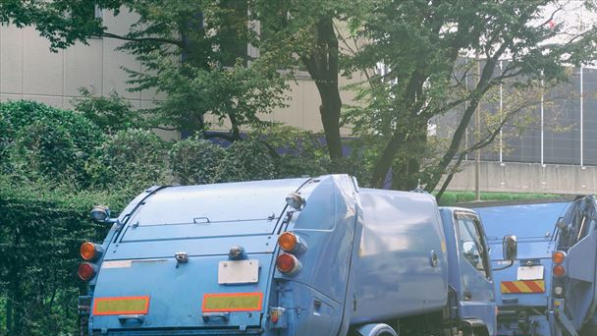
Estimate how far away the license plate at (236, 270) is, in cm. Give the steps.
Edge pixels: (217, 272), (259, 271)
Actual span: about 30.7 cm
Span in pixels = sqrt((259 - 217)^2 + (272 - 271)^2) = 42 px
Focal length: about 1370 px
Distance = focal length * actual span / span in pixels = 1370 * 30.7 / 42 = 1001.4 cm
